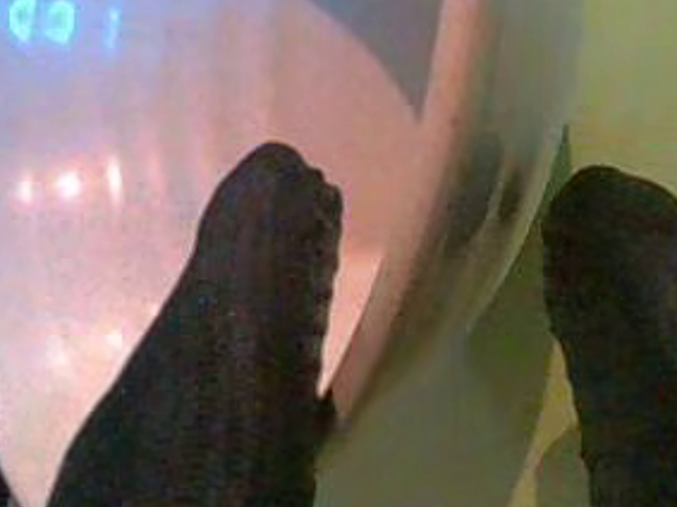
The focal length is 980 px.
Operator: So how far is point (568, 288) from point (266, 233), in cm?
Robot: 3.1 centimetres
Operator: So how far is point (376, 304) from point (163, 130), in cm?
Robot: 11.9 centimetres
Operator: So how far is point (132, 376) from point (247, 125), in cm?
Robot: 11.5 centimetres
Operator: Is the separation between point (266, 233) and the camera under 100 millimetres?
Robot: Yes
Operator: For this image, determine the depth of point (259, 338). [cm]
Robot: 7.4 centimetres
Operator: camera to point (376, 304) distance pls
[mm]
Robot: 81 millimetres
